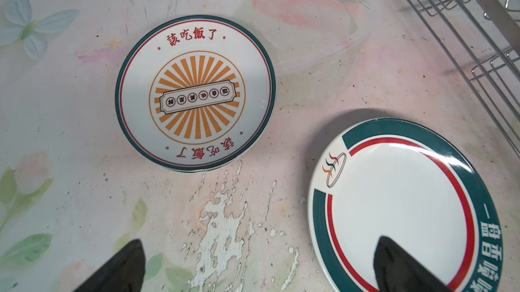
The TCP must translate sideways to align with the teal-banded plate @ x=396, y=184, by seventeen centimetres right.
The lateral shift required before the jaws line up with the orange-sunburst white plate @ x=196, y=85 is seven centimetres left.
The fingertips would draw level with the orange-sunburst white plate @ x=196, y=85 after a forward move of twenty-one centimetres.
